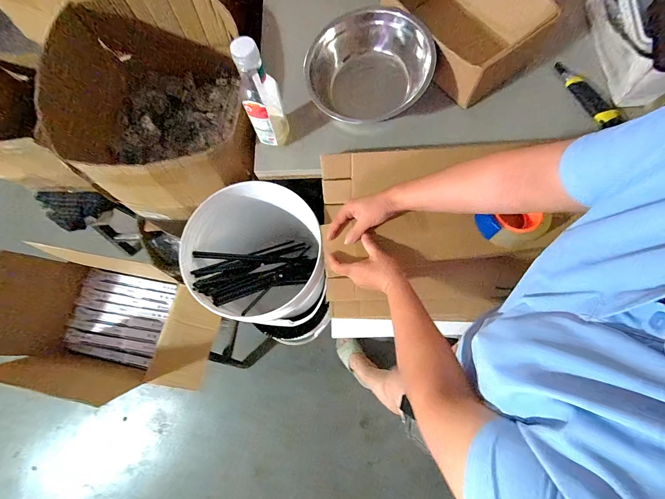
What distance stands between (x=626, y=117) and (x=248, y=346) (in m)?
1.370

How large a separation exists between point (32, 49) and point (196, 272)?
0.868m

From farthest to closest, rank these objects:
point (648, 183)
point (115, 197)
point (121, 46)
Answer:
point (121, 46)
point (115, 197)
point (648, 183)

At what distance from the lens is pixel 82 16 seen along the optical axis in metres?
0.717

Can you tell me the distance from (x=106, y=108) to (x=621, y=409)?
1.099 m

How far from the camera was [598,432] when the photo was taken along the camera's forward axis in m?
0.163

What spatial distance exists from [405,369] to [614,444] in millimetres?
243

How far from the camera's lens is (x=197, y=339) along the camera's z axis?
72.5 centimetres

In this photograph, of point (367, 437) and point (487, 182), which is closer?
point (487, 182)

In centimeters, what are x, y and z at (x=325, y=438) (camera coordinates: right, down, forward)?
(-3.0, 80.1, 123.3)

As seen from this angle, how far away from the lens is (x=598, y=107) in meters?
0.598

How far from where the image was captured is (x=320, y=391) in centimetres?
129.1

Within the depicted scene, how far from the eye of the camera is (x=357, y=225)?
53.2 centimetres

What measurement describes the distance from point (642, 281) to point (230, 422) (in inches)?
56.10

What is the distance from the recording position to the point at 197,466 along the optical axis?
1.205 meters

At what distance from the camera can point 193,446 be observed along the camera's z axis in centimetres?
122.4

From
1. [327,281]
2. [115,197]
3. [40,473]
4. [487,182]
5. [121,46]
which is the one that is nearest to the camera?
[487,182]

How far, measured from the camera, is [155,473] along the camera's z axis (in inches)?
46.67

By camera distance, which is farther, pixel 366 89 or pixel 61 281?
pixel 61 281

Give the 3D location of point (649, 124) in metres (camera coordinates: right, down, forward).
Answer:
(0.276, -0.109, 0.253)

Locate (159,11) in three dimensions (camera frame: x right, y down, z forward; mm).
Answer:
(-440, -608, 744)

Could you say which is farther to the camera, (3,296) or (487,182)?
(3,296)

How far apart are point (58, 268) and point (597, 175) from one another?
1.129m
